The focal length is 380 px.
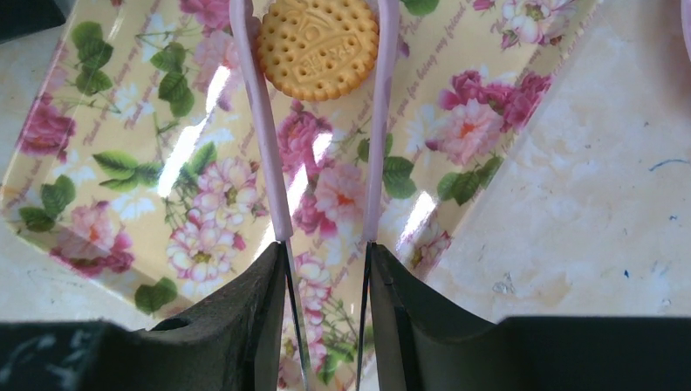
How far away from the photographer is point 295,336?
0.206 metres

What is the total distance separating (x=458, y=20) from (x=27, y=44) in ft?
0.740

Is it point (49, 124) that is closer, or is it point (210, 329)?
point (210, 329)

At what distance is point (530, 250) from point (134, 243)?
0.213 meters

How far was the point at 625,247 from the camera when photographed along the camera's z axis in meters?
0.193

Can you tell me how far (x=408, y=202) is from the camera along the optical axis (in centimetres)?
19.3

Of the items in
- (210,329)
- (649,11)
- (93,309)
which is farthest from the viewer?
(93,309)

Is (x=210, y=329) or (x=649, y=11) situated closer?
(x=210, y=329)

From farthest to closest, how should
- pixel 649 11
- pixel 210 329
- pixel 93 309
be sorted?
pixel 93 309
pixel 649 11
pixel 210 329

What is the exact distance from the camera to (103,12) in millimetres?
189

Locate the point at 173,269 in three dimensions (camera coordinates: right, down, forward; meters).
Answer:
(-0.095, 0.041, 0.206)

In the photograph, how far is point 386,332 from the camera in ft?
0.330

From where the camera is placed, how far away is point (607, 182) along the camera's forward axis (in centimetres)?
19.0

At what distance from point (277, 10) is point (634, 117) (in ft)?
0.578

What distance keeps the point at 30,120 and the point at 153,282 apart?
102mm

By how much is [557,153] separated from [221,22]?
18.1 cm

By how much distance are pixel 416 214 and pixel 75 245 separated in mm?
185

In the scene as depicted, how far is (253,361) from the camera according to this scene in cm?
7.8

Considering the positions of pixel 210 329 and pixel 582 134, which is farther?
pixel 582 134

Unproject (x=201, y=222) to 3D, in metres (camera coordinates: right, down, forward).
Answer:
(-0.077, 0.015, 0.201)

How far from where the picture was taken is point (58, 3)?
195 mm

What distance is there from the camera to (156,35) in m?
0.190

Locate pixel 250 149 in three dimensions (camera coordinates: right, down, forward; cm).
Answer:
(-4.9, -2.3, 19.3)
